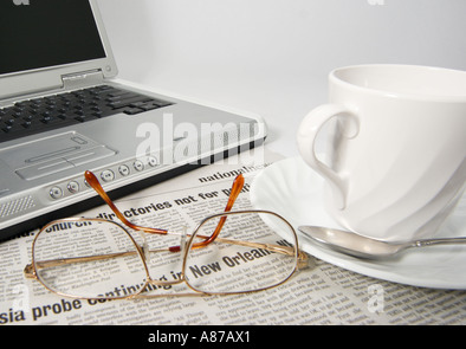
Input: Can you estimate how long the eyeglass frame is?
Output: 12.7 centimetres end to end.
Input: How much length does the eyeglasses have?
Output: Roughly 13.3 centimetres at its longest.
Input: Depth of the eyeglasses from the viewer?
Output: 30.7 centimetres from the camera.
